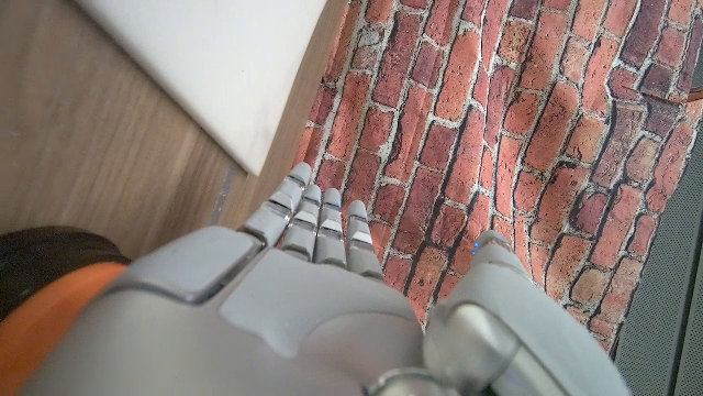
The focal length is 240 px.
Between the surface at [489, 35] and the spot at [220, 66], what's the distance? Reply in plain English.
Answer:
The segment joining the surface at [489, 35] and the spot at [220, 66] has a length of 62.9 cm.
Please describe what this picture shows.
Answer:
A grey robotic hand reaches over a wrinkled sheet with a printed brick pattern, beside a wood-grain surface and a flat white item.
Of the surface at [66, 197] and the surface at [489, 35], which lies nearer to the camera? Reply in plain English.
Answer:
Of the surface at [66, 197] and the surface at [489, 35], the one in front from the camera's view is the surface at [66, 197].
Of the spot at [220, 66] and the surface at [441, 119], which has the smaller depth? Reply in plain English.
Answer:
Between the spot at [220, 66] and the surface at [441, 119], the lens is nearest to the spot at [220, 66].
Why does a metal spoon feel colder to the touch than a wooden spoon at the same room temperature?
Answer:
Metal conducts heat away from the skin faster than wood does.
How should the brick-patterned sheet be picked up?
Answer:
Pinch an edge and lift gently.
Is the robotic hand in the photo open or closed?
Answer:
The robotic hand is open, with its fingers extended and its thumb held apart from them.
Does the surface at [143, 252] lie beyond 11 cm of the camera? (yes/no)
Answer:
yes
